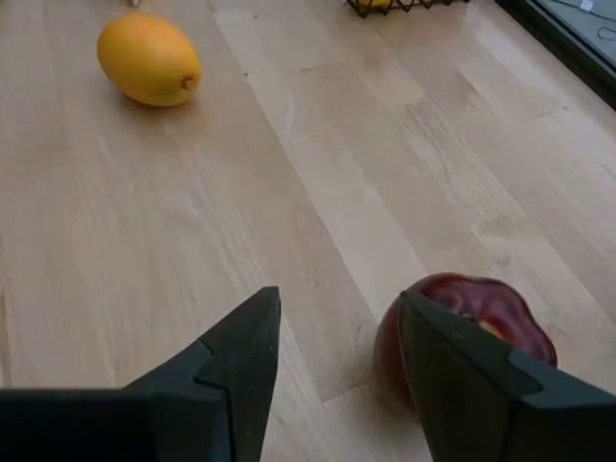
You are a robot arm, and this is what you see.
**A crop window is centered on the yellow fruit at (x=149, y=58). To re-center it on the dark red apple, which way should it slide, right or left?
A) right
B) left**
A

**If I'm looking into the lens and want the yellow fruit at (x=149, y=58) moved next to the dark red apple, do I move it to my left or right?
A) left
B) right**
A

